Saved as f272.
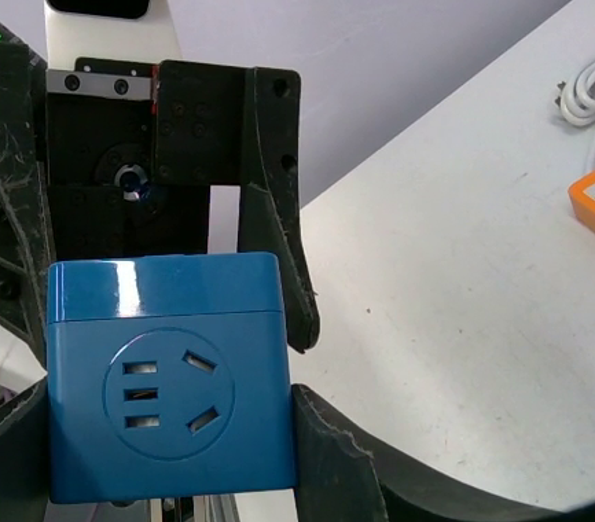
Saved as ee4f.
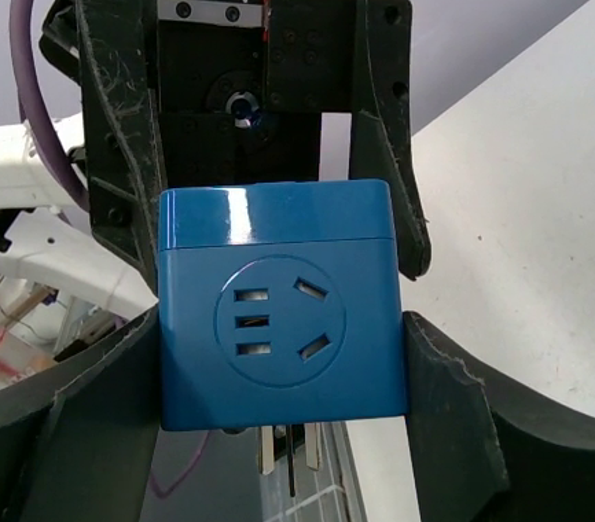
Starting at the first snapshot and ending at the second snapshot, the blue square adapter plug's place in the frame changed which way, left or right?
Right.

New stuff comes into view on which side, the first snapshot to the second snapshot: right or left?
Left.

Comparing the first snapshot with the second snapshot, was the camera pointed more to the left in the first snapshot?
No.

